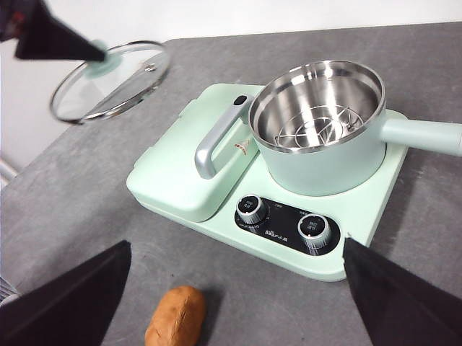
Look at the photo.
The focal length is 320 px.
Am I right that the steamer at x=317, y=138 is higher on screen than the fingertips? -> Yes.
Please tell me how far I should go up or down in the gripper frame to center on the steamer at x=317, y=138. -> It's 37 mm down in the gripper's frame.
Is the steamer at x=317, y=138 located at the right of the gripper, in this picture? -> yes
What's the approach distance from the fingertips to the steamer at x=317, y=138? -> I'd say 297 mm.
